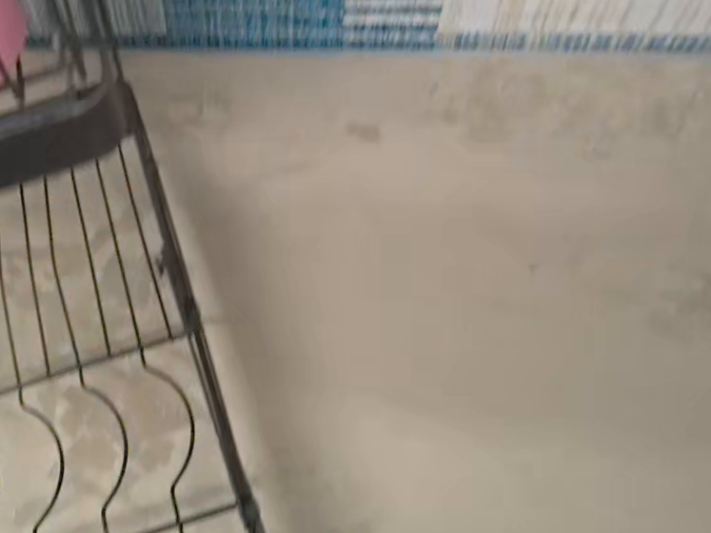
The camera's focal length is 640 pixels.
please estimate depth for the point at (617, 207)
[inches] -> Around 17.6 in.
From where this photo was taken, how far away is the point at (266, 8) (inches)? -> I'd say 19.6 in.
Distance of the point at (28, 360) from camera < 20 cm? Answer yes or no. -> no
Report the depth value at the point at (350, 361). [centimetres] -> Roughly 37.8 cm from the viewpoint.
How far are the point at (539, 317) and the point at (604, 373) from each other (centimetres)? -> roughly 4.0 cm
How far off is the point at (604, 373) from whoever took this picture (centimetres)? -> 39.2 cm.
